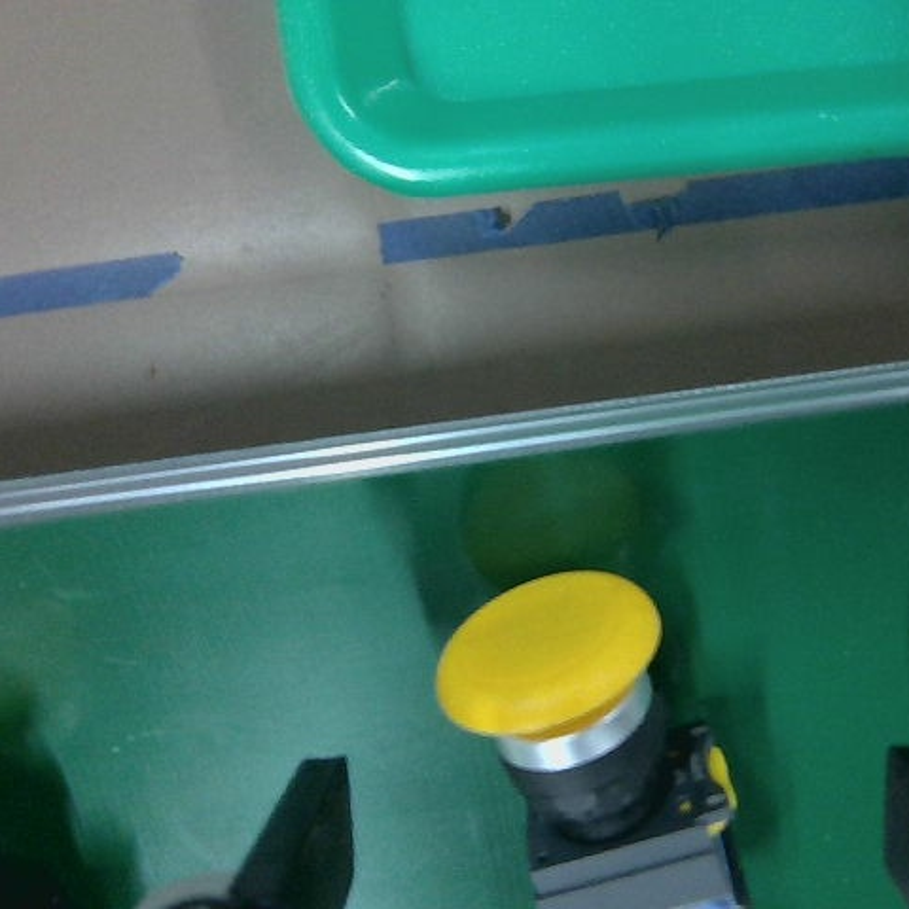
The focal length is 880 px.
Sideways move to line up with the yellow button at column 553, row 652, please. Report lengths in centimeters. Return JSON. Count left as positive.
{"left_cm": 1}
